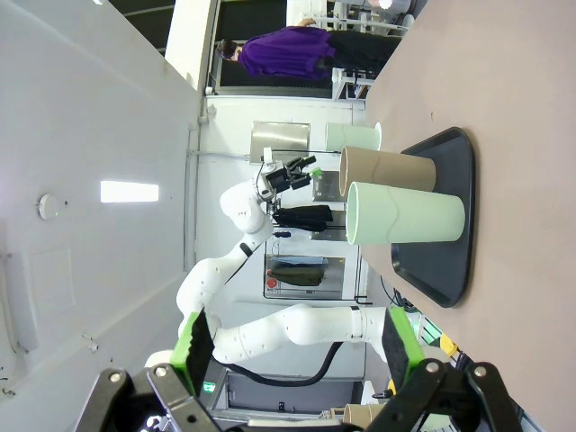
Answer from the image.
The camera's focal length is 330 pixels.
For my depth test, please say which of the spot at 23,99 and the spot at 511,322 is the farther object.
the spot at 23,99

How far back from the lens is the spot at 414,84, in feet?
approx. 2.0 feet

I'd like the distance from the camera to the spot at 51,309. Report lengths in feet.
approx. 5.5 feet

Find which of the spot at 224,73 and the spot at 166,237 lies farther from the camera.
the spot at 224,73

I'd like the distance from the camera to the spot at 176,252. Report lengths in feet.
approx. 13.1 feet

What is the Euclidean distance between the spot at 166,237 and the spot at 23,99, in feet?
approx. 8.2 feet

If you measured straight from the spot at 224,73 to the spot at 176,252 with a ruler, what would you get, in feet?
approx. 9.3 feet

